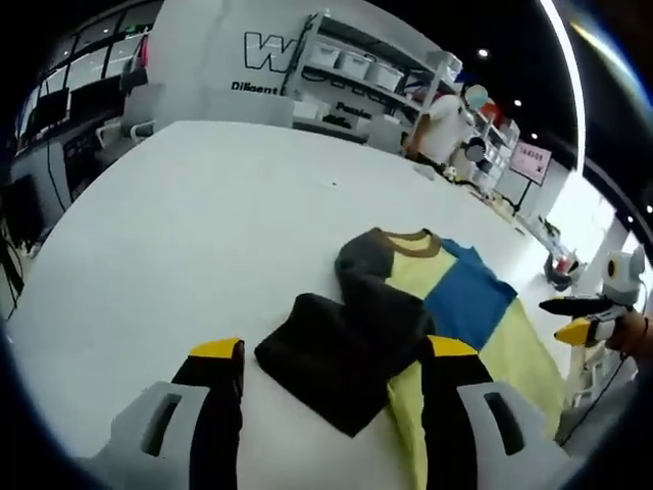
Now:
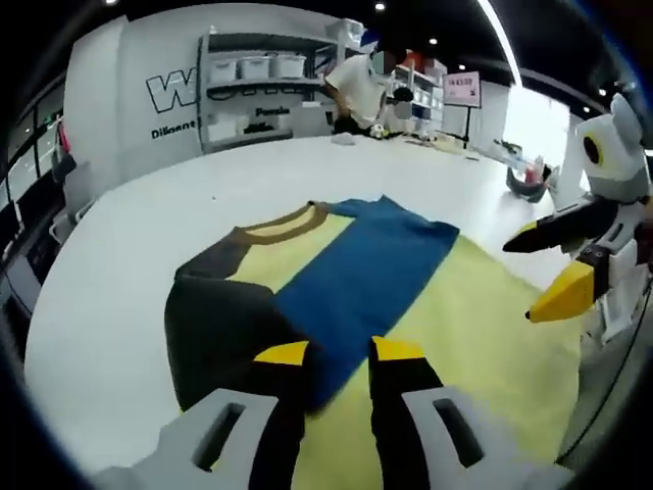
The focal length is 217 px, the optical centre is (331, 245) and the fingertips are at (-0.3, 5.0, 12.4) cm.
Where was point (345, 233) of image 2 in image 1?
[452, 269]
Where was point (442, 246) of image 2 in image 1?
[505, 302]
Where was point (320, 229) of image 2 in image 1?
[437, 258]
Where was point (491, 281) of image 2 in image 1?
[527, 339]
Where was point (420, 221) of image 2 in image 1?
[493, 276]
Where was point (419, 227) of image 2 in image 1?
[493, 281]
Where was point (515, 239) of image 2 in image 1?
[548, 301]
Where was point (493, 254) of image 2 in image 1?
[529, 320]
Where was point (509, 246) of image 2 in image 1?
[543, 304]
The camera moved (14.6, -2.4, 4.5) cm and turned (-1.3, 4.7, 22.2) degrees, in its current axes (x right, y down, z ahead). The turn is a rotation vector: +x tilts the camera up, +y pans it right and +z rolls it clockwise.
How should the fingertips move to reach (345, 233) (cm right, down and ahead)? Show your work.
Match in image 1: (452, 269)
Lens distortion: too large to triangulate
Depth by eye ~ 26.9 cm
Right of the camera = (x - centre x) * depth / focal length = (345 - 331) * 26.9 / 217 = 1.7 cm
Down from the camera = (y - centre y) * depth / focal length = (233 - 245) * 26.9 / 217 = -1.5 cm
Offset = (right, down, depth) - fingertips = (1.7, -1.5, 26.9) - (-0.3, 5.0, 12.4) = (2.0, -6.5, 14.5) cm
Would the fingertips close on that exact spot? no
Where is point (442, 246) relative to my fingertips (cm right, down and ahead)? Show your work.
Match in image 1: (505, 302)
Lens distortion: too large to triangulate
Depth by eye ~ 25.4 cm
Right of the camera ~ 14.2 cm
Down from the camera ~ 0.2 cm
Offset = (right, down, depth) - fingertips = (14.2, 0.2, 25.4) - (-0.3, 5.0, 12.4) = (14.5, -4.8, 13.0) cm
Would the fingertips close on that exact spot? no
